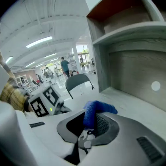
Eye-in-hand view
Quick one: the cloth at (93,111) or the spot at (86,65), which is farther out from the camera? The spot at (86,65) is the farther one.
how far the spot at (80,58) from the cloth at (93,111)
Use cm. Best guess: 436.1 cm.
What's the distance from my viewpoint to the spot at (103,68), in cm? Estimated at 30.4 cm.
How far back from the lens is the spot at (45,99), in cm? Around 10.1 cm.
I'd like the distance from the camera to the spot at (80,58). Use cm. That's 387.3 cm.
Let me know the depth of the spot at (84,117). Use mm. About 81 mm from the camera.
